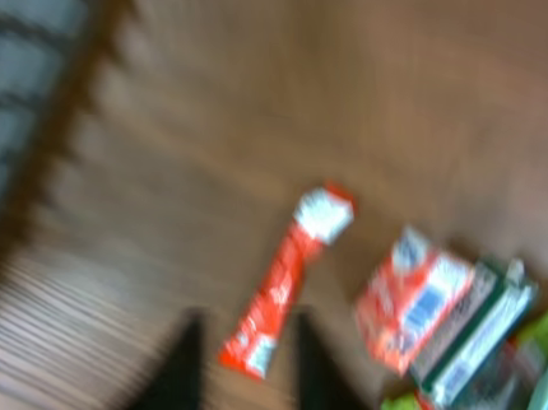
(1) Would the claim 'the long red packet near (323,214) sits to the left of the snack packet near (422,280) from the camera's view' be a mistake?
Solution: No.
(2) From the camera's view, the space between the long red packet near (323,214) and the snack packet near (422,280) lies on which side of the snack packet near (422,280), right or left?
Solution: Left.
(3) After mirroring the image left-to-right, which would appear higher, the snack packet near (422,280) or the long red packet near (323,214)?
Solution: The long red packet.
